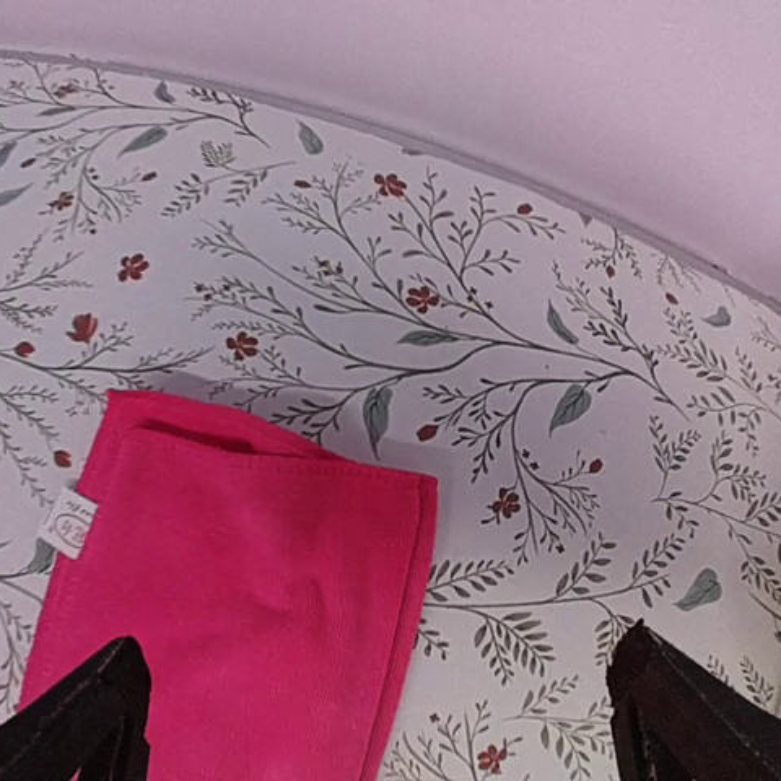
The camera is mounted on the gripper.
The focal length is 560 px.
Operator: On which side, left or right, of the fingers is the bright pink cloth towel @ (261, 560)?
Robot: Left
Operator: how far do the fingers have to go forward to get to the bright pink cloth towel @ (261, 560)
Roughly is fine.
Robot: 0.09 m
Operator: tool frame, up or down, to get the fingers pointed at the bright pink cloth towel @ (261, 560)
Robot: Down
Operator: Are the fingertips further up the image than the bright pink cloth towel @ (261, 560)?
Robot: No
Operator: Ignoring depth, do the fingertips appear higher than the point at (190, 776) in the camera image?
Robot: Yes
